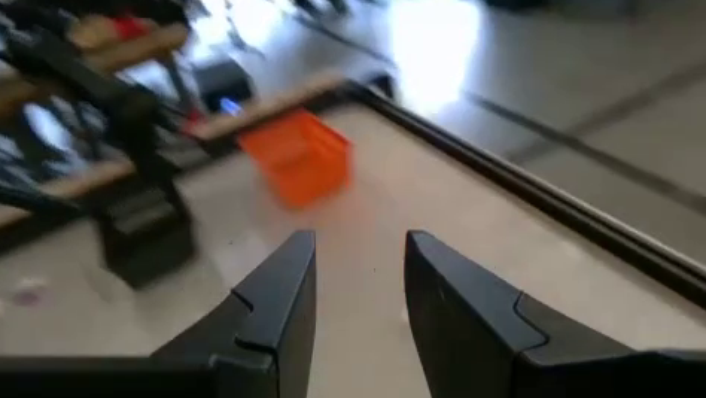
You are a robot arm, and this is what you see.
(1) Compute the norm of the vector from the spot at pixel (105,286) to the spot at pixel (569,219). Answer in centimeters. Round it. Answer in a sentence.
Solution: The real-world distance between the spot at pixel (105,286) and the spot at pixel (569,219) is approximately 52 cm.
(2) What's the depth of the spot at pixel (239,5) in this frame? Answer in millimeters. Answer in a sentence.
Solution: Seen from the camera, the spot at pixel (239,5) lies at a depth of 3637 mm.
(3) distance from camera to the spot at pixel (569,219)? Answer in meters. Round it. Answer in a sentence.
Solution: The z-distance from the camera to the spot at pixel (569,219) is 0.50 m.
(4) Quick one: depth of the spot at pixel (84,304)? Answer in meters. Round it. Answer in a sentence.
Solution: The spot at pixel (84,304) lies at roughly 0.54 m from the camera.
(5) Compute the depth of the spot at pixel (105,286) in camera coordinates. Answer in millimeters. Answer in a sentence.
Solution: The spot at pixel (105,286) appears at a camera distance of 560 mm.
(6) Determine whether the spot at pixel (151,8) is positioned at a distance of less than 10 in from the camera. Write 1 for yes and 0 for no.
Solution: 0
